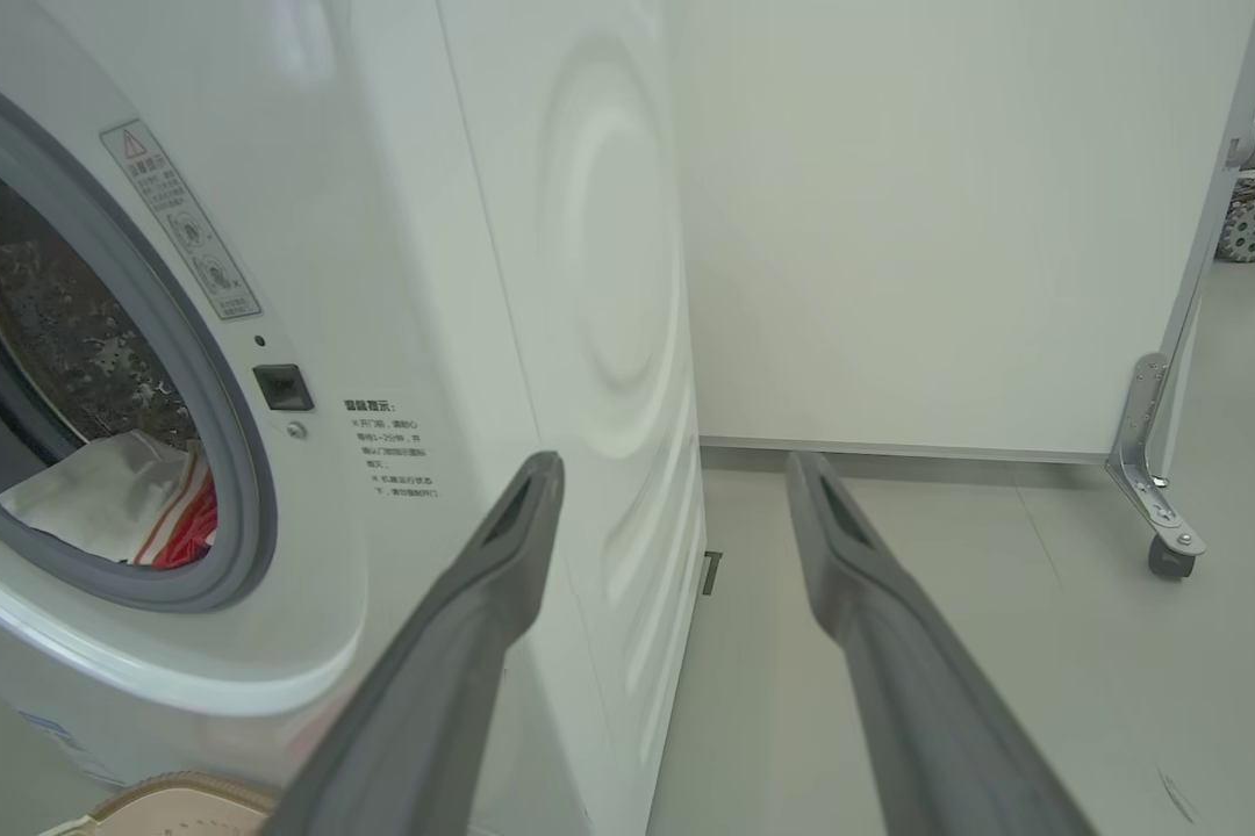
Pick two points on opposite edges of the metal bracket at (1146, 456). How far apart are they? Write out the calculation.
Real span ≈ 22.6 cm
Endpoints: (1131, 379), (1164, 546)
Span in pixels = √((1164 − 1131)² + (546 − 379)²) = 170 px
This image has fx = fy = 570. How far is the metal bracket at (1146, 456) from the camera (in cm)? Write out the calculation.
Depth = focal length × real span / span in pixels = 570 × 22.6 / 170 = 75.8 cm
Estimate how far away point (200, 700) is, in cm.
39.4
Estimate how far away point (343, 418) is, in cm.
22.7
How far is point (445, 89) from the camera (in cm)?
19.9
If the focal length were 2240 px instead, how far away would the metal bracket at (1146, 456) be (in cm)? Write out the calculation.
Depth = focal length × real span / span in pixels = 2240 × 22.6 / 170 = 297.8 cm
